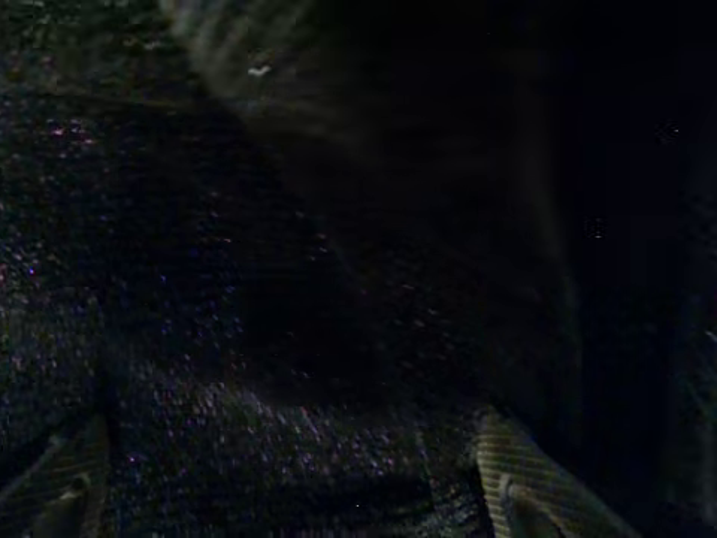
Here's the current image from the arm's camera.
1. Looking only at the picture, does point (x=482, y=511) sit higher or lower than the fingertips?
Lower.
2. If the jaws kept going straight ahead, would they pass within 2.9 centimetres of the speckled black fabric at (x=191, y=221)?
No.
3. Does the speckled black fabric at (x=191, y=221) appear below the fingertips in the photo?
No.
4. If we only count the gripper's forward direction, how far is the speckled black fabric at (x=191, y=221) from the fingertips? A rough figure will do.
Approx. 2 centimetres.
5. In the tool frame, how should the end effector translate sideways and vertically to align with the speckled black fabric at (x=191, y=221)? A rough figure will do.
2 centimetres left, 4 centimetres up.
